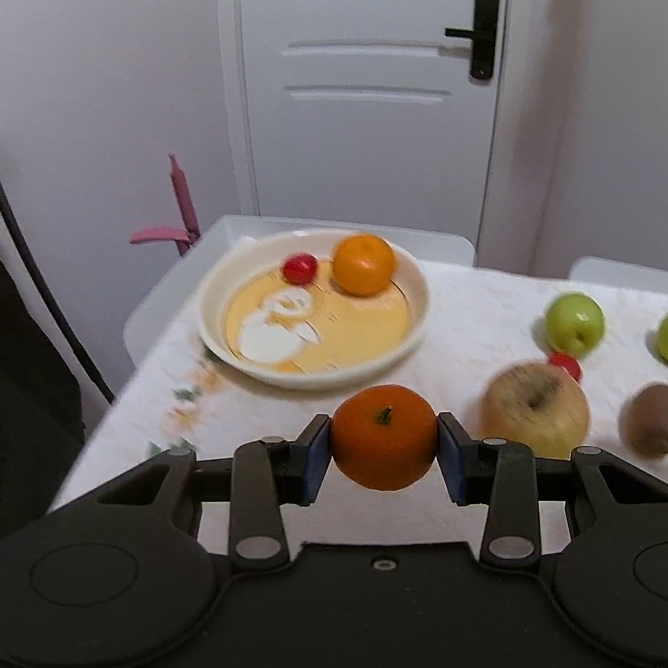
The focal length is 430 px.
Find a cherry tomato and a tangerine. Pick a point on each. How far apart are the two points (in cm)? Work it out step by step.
Cherry tomato: at (299, 269), depth ≈ 38.6 cm
Tangerine: at (383, 430), depth ≈ 13.2 cm
Offset across the image ≈ 11.5 cm
Depth offset = 38.6 - 13.2 = 25.4 cm
Distance = sqrt(offset across the image^2 + depth offset^2) = sqrt(11.5^2 + 25.4^2) = 27.9 cm
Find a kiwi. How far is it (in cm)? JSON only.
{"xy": [654, 427], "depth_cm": 25.4}
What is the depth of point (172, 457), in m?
0.090
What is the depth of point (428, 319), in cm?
32.5
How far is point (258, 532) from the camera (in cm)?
6.5
